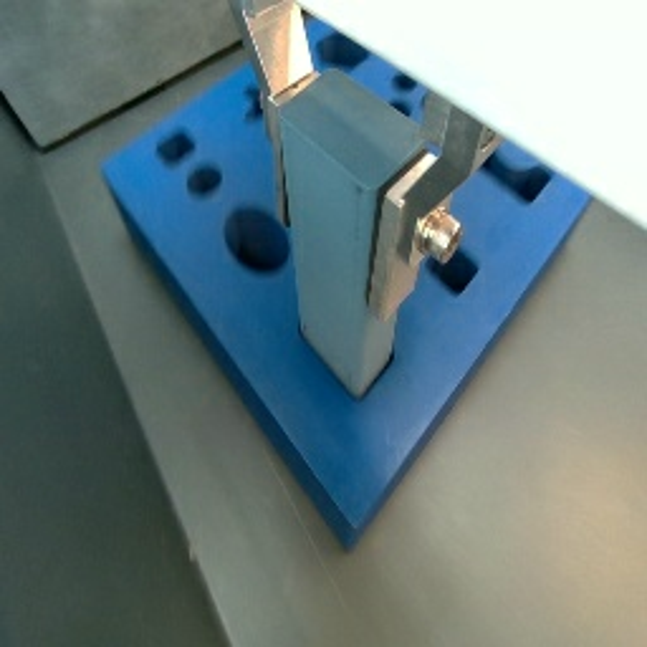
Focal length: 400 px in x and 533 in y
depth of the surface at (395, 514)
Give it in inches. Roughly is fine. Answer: 8
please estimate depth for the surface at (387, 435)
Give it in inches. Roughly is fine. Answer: 7
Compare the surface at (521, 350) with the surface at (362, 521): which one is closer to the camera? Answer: surface at (362, 521)
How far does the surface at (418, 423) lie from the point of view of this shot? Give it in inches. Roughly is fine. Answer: 7
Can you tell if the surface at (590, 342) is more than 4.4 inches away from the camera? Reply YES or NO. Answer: YES
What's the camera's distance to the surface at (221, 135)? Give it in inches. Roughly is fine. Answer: 10
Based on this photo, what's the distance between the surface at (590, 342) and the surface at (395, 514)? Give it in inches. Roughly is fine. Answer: 6
